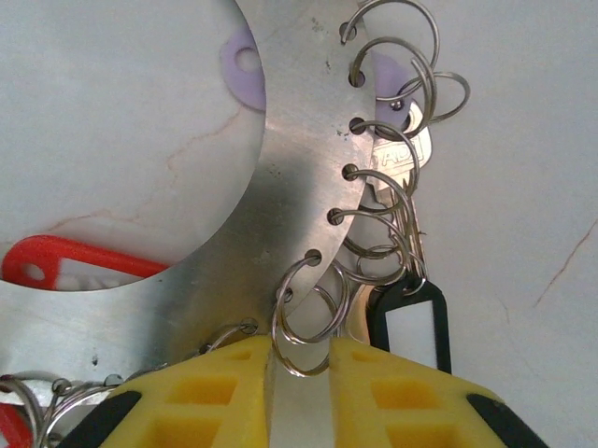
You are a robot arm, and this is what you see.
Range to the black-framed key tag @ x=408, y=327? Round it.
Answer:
10 cm
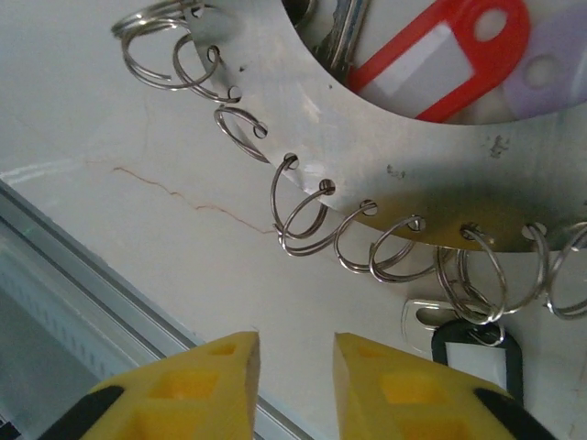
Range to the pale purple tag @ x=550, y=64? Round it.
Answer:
7 cm
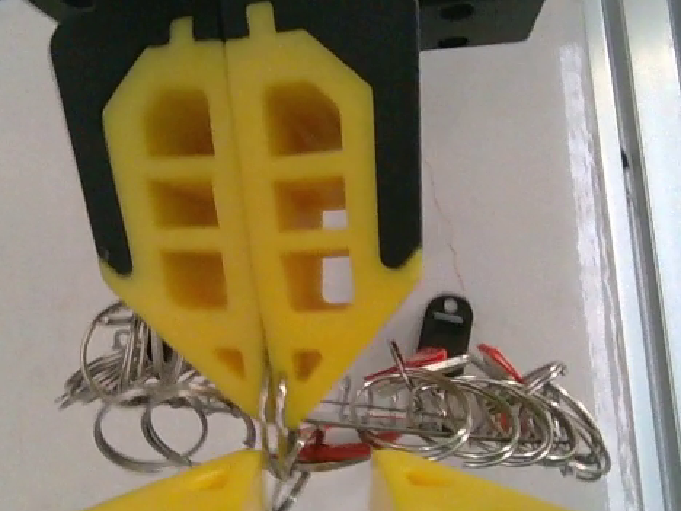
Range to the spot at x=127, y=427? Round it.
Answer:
28 cm
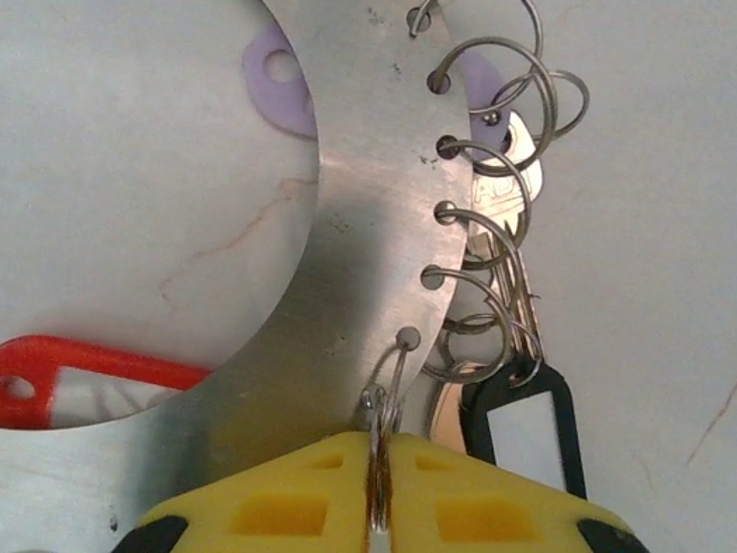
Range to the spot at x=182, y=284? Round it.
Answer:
10 cm
